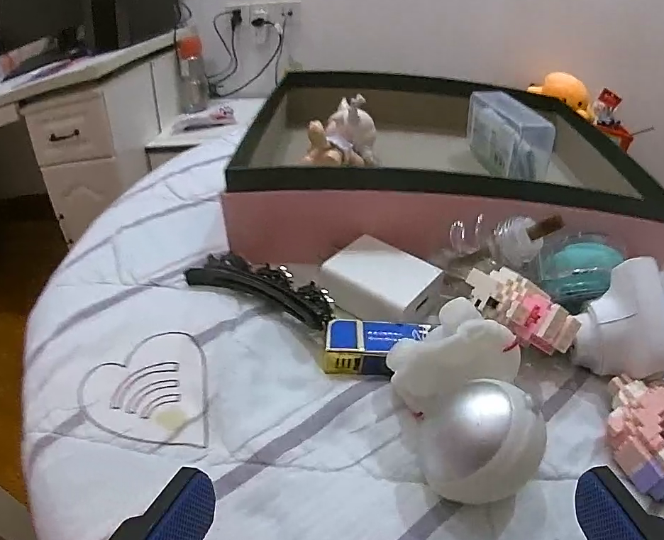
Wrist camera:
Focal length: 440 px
Could you figure out which of the spot at 535,82 and the silver dome is farther away? Answer: spot at 535,82
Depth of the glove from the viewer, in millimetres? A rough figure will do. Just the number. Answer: Not in this picture.
What is the depth value of the spot at 269,163, in millimetres? A rough figure will do. Just the number. Answer: 326
Now determine: the spot at 601,414 or the spot at 556,207, which is farther from the camera? Answer: spot at 556,207
Point to a small figurine. Answer: 342,136
